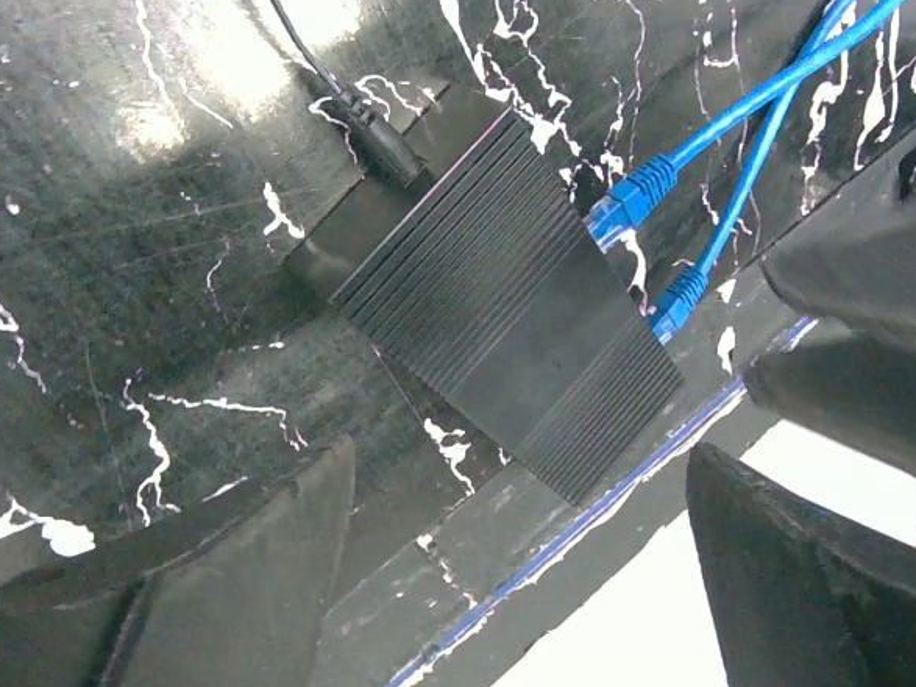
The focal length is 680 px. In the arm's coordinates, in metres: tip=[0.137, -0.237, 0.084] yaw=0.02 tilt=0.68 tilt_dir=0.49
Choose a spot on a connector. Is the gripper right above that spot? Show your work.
Connector: pixel (679, 297)
Going straight down, the gripper lands at: (414, 359)
Offset right in the image ≈ 0.115 m
Offset up in the image ≈ -0.019 m (measured parallel to the ground, though from here the point appears above the landing spot)
Image right, in the arm's axes = (cos(yaw), sin(yaw)) = (cos(0.02), sin(0.02)) = (1.000, 0.020)
Image up, in the arm's axes = (-sin(yaw), cos(yaw)) = (-0.020, 1.000)
Move = offset right × image right + offset up × image up = 0.115 × (1.000, 0.020) + (-0.019) × (-0.020, 1.000) = (0.115, -0.017) m
Goal = tip + move = (0.137, -0.237) + (0.115, -0.017) = (0.252, -0.254) m
Length of the move = √(0.115² + (-0.017)²) = 0.116 m
Lined up (within 0.02 m)? 0.116 ≥ 0.02, so no
